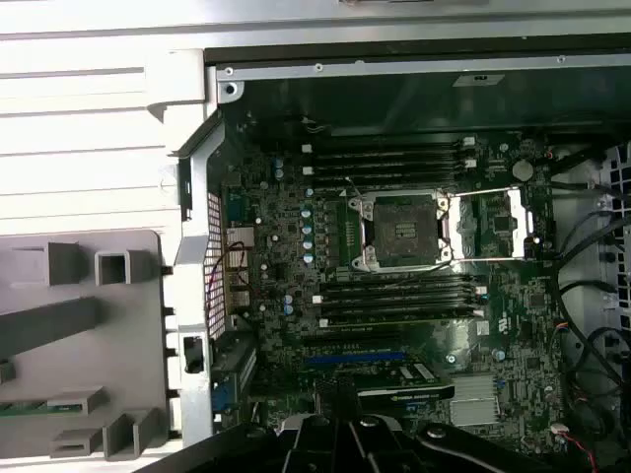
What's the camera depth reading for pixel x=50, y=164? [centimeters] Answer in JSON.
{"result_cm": 38.1}

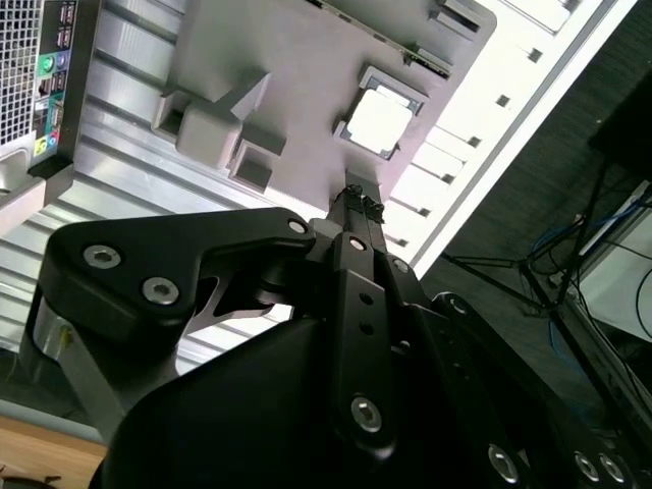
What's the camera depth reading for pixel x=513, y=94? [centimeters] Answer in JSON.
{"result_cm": 33.5}

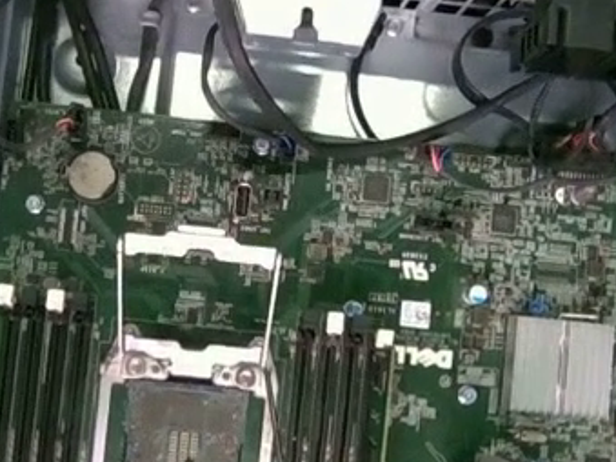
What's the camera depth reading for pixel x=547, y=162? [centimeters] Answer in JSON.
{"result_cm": 32.7}

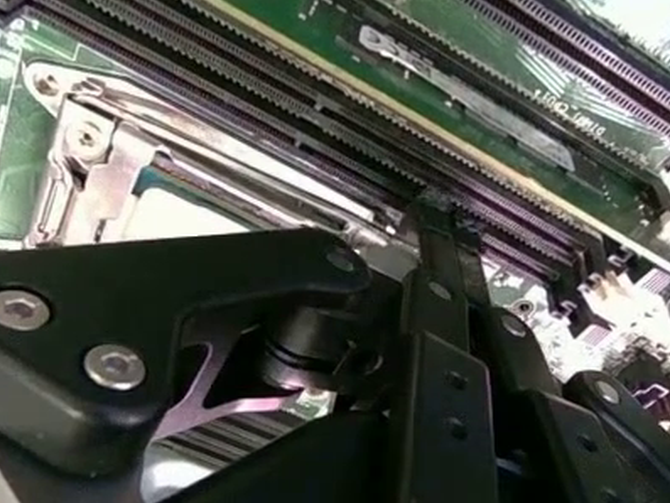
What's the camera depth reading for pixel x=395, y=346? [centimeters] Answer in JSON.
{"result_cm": 9.8}

